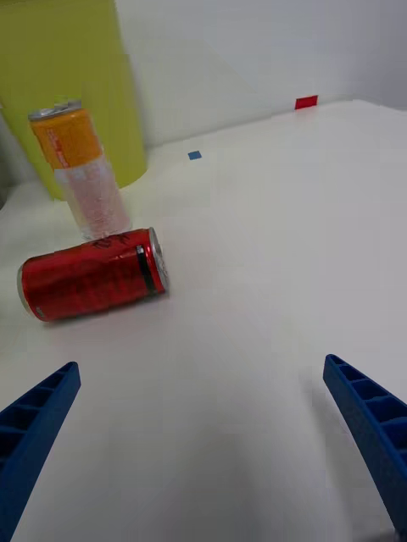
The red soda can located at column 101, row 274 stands 53 mm high.
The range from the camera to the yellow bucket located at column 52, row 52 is 363 mm.
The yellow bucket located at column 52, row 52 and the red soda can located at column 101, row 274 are 288 mm apart.
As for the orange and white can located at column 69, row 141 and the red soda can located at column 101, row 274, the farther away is the orange and white can.
